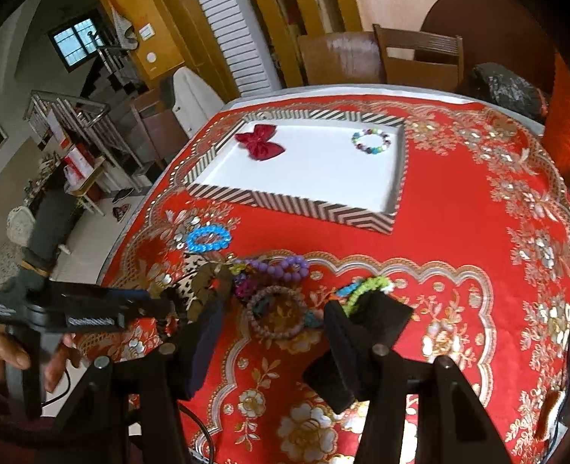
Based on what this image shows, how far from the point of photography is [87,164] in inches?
66.95

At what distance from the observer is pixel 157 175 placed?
6.869 ft

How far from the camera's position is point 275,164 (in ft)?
1.221

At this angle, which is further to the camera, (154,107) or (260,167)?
(154,107)

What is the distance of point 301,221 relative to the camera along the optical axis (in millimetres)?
289

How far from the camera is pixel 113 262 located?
1.135 feet

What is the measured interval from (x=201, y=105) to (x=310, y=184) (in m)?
0.837

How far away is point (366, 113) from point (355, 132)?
0.135ft

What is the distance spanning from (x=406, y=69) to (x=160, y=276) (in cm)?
104.7

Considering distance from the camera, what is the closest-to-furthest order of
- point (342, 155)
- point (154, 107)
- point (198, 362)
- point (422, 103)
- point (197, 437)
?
point (198, 362) → point (197, 437) → point (342, 155) → point (422, 103) → point (154, 107)

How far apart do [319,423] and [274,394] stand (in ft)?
0.169

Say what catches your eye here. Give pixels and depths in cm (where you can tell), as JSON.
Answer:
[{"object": "multicolour bead bracelet", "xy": [372, 141]}, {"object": "red bow", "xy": [260, 142], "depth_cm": 39.6}, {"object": "striped tray", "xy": [293, 203], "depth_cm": 27.7}, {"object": "black bag", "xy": [508, 88]}]

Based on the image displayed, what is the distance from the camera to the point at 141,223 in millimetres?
384

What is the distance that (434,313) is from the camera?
18.2 cm

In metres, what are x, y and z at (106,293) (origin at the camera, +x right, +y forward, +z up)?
(-0.186, 0.182, -0.062)

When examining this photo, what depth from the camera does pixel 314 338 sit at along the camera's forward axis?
20.1cm

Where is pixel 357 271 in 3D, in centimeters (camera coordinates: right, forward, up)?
(7.6, 23.2, -4.0)
